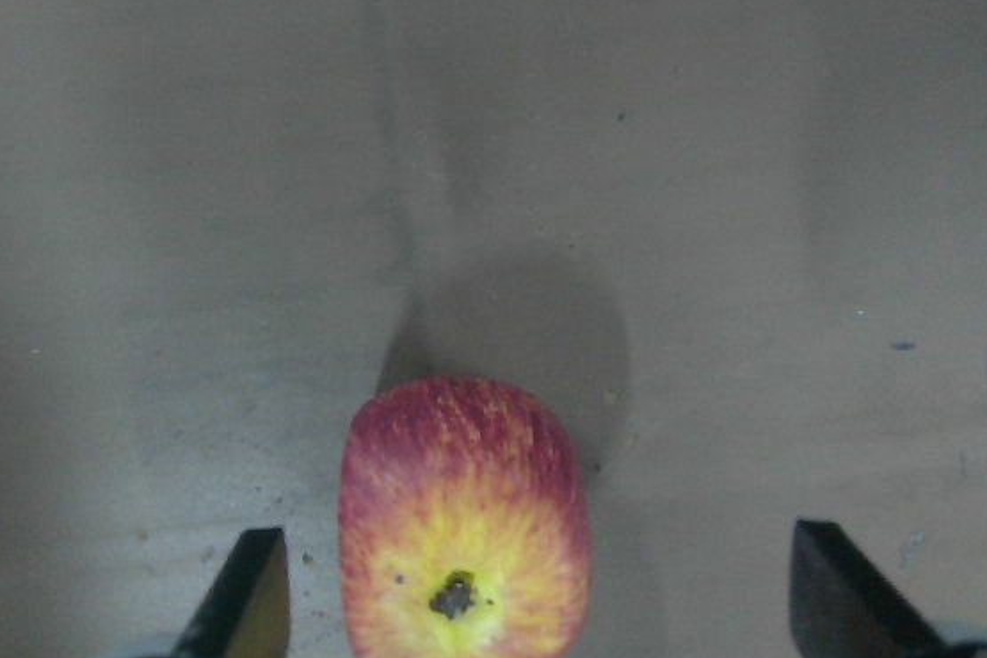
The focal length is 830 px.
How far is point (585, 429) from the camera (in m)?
0.231
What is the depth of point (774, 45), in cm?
21.9
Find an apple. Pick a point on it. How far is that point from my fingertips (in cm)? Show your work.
Where the fingertips would meet: at (534, 547), depth: about 16.0 cm
Apple: at (463, 514), depth: about 17.2 cm
Forward = object depth - fingertip depth = 17.2 - 16.0 = 1.2 cm
Right of the fingertips: about -1.4 cm
Down from the fingertips: about -0.2 cm
Total distance = sqrt(forward^2 + right^2 + down^2) = sqrt(1.2^2 + (-1.4)^2 + (-0.2)^2) = 1.9 cm
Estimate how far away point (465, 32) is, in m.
0.217
